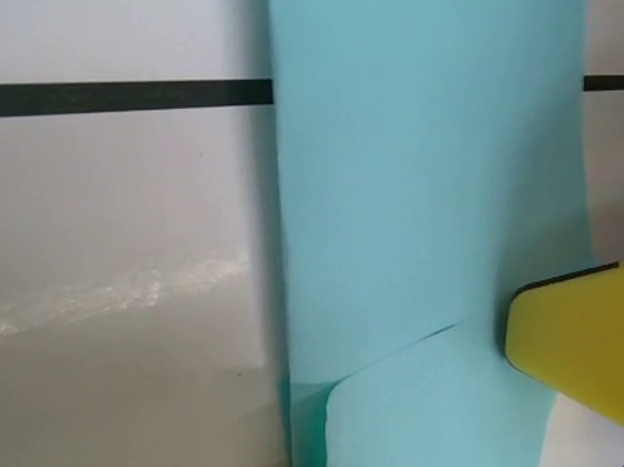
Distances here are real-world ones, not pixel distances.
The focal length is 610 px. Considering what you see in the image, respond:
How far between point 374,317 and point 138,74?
0.179ft

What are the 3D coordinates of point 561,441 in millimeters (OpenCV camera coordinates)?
(58, 48, 136)

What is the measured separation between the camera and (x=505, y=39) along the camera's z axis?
0.448ft

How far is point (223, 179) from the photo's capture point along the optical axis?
0.091 metres

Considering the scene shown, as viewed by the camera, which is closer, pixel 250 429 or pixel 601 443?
pixel 250 429

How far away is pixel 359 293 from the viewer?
0.104 meters

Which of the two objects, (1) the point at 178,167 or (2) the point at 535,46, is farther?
(2) the point at 535,46

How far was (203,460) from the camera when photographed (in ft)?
0.276

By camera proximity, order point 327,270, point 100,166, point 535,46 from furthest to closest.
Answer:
point 535,46 > point 327,270 > point 100,166

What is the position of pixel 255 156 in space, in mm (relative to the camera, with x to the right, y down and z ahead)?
(-9, -12, 95)

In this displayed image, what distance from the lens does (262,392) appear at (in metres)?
0.091

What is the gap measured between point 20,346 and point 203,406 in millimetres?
26

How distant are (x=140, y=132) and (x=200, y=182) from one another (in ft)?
0.035

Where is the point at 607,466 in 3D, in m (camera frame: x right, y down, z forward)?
(0.074, 0.058, 0.146)

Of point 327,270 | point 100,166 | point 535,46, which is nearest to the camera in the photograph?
point 100,166

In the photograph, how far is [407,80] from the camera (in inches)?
4.59

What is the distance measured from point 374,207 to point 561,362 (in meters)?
0.046

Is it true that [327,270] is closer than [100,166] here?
No

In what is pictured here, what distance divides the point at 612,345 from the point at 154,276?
7.8 cm

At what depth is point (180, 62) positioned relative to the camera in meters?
0.089

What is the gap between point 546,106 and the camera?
0.471 feet

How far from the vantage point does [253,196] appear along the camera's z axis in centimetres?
9.4

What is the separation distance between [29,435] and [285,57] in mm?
67
